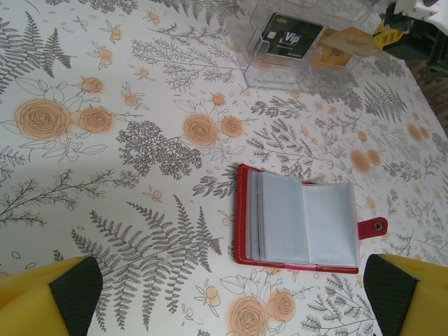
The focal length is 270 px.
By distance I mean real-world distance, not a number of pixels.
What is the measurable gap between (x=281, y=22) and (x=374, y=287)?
0.334 meters

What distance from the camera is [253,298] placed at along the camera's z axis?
25.4 centimetres

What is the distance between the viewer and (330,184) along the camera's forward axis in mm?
321

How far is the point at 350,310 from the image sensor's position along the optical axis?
29.9 centimetres

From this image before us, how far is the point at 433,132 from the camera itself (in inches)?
22.83

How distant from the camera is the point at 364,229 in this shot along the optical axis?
12.89 inches

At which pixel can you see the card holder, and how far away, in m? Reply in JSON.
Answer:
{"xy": [297, 224], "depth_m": 0.295}

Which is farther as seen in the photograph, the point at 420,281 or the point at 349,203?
the point at 349,203

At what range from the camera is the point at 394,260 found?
0.081 meters

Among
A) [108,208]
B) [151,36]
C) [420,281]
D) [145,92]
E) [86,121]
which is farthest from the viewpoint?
[151,36]

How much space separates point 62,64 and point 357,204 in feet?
1.279

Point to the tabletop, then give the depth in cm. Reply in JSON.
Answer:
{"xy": [140, 140], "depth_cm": 26.6}

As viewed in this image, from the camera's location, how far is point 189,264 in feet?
0.789

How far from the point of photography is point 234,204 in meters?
0.285

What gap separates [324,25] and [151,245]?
35.2cm

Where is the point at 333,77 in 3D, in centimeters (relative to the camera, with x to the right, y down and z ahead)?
(19.0, -16.1, 48.0)

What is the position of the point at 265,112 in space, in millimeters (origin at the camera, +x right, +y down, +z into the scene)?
(51, -75, 363)

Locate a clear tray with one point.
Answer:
(266, 70)

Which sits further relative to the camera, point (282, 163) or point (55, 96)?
point (282, 163)

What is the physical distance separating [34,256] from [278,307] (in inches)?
8.35
